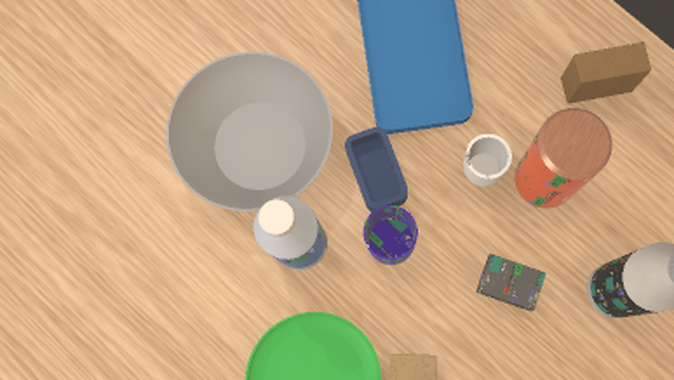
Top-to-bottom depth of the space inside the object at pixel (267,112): 48 millimetres
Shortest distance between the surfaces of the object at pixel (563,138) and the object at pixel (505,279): 66 millimetres
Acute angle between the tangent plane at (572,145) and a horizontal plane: 0°
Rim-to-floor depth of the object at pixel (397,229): 52 millimetres
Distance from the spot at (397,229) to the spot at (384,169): 66 millimetres
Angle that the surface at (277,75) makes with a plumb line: 33°
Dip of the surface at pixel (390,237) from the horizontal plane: 0°
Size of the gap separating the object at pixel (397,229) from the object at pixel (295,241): 41 millimetres
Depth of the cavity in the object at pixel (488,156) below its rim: 43 millimetres
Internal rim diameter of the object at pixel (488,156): 39 millimetres
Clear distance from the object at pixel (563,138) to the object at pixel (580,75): 55 millimetres
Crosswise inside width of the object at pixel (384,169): 34 millimetres
